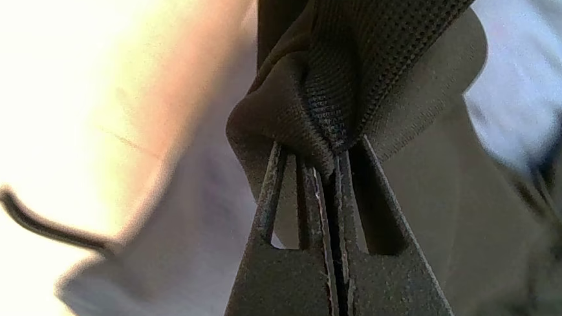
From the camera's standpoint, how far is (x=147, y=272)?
375mm

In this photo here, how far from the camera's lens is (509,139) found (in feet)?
1.463

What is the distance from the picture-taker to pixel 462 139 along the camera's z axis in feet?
1.370

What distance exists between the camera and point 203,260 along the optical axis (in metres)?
0.367

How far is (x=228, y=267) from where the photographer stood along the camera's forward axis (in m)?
0.361

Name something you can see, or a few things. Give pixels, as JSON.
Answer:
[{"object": "ribbed cuff", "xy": [357, 26]}]

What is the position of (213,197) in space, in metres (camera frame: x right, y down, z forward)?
(-0.060, 0.034, 0.375)

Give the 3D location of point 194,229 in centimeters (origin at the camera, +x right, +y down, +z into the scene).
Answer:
(-7.7, 6.2, 37.5)

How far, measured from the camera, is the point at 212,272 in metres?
0.365

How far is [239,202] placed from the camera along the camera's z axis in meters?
0.366

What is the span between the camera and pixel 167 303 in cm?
37.2
